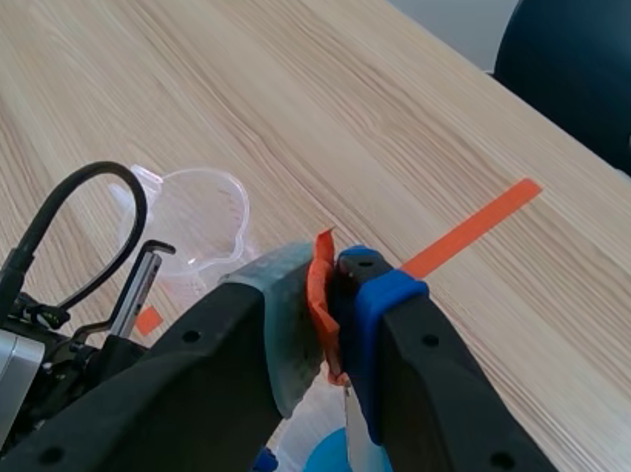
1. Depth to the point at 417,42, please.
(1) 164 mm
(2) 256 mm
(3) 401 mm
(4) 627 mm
(4) 627 mm
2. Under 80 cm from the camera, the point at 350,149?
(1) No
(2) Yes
(2) Yes
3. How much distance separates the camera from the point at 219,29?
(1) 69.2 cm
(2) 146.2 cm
(1) 69.2 cm
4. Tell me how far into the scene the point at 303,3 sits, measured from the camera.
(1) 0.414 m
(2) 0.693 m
(2) 0.693 m
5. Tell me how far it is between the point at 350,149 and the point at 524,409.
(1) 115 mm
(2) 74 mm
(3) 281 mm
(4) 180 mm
(3) 281 mm
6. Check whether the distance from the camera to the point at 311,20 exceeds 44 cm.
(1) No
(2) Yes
(2) Yes
